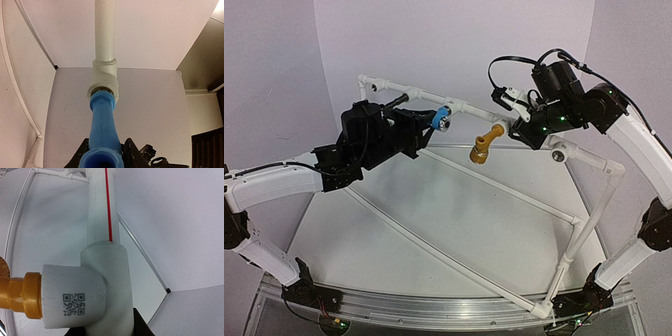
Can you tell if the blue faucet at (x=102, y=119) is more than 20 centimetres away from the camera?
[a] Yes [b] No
[b] No
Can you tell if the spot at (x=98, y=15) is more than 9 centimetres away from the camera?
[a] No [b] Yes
[b] Yes
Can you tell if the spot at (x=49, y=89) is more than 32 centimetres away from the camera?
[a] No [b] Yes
[b] Yes
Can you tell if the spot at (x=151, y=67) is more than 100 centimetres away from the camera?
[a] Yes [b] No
[b] No
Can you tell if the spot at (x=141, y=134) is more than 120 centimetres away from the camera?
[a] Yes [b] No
[b] No
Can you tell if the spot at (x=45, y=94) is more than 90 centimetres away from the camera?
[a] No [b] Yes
[a] No
